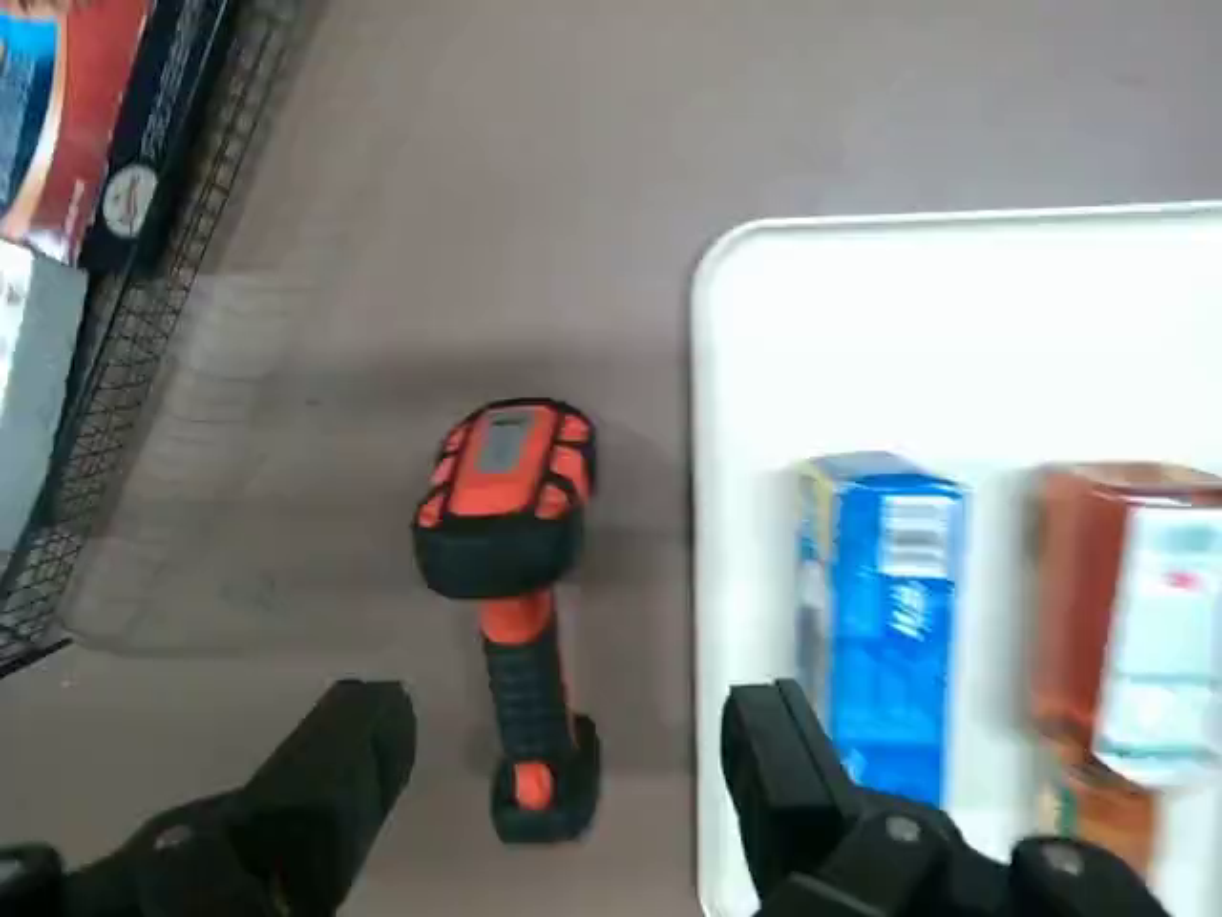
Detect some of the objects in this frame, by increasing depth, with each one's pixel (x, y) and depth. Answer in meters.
- red black barcode scanner: [499, 522], 0.286 m
- red box: [65, 65], 0.295 m
- blue box: [881, 537], 0.300 m
- black box: [184, 44], 0.311 m
- white tray: [980, 350], 0.336 m
- white box: [41, 298], 0.343 m
- black wire basket: [130, 318], 0.372 m

